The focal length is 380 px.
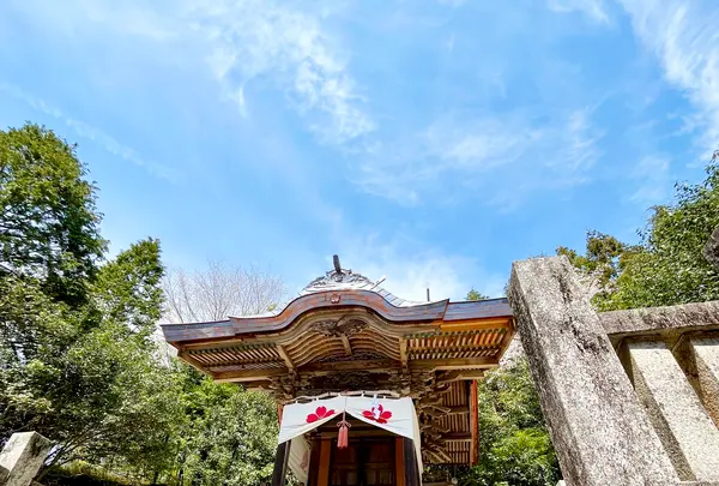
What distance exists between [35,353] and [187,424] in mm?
5204

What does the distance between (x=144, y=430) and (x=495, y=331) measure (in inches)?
430

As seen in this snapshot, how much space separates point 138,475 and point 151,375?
5621mm

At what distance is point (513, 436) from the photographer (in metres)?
13.1

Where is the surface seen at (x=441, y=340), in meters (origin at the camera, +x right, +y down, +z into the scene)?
(1.13, 1.33, 5.18)

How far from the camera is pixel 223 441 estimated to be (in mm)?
12773

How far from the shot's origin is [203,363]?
18.6 ft

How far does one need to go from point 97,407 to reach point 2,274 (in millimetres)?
5947

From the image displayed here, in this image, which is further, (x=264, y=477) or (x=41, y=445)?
(x=264, y=477)

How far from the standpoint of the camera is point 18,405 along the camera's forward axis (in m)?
9.20

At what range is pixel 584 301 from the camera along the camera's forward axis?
4.39 feet

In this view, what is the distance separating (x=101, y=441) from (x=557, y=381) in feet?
44.4

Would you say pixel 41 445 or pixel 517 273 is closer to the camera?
pixel 517 273

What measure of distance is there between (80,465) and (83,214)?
9.27m

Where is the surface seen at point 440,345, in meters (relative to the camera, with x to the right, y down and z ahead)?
(1.14, 1.44, 5.31)

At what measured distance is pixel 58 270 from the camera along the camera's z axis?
13.6 metres

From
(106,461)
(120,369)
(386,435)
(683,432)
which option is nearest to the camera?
(683,432)

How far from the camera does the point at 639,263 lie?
11.3 metres

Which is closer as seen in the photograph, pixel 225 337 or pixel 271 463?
pixel 225 337

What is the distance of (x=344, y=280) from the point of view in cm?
619

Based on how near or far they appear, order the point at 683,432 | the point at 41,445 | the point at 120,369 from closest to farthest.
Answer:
the point at 683,432, the point at 41,445, the point at 120,369

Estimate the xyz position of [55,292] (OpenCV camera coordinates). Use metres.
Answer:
(-10.74, 1.74, 13.31)

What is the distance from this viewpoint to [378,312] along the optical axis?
480cm
